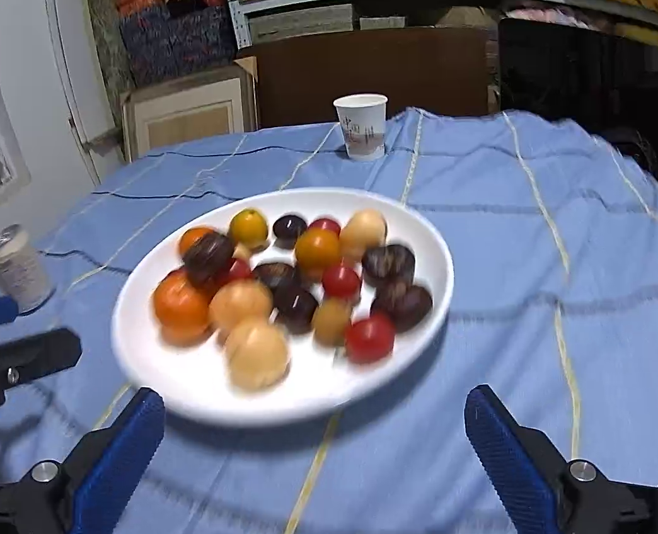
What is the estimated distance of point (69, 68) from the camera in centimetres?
115.9

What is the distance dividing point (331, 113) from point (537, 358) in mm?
1264

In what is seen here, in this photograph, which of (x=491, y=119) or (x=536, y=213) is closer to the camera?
(x=536, y=213)

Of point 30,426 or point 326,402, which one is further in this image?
point 30,426

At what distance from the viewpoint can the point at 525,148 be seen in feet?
1.63

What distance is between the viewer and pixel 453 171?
461 mm

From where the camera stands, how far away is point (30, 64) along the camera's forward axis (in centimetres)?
98.5

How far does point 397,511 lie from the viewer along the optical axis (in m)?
0.16

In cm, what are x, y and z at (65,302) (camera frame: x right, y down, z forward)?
(-27.0, 3.4, 33.2)

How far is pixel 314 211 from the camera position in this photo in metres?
0.37

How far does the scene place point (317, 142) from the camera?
60.7cm

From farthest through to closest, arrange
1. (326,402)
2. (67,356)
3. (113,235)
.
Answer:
(113,235)
(326,402)
(67,356)

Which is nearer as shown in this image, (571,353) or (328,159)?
(571,353)

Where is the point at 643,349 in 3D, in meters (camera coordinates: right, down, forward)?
(0.221, 0.055, 0.201)

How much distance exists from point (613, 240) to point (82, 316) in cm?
51.6

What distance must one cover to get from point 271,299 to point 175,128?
4.614ft

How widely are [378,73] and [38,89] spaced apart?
1.28m

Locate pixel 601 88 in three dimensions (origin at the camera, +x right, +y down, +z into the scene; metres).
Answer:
(0.900, -0.598, 0.946)

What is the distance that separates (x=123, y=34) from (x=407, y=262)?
1.80 metres

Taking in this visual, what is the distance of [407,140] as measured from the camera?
56.1 centimetres

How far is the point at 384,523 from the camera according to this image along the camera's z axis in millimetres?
159

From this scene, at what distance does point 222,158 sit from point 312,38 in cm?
87.4

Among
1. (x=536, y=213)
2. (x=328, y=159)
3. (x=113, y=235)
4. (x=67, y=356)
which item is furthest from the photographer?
(x=328, y=159)
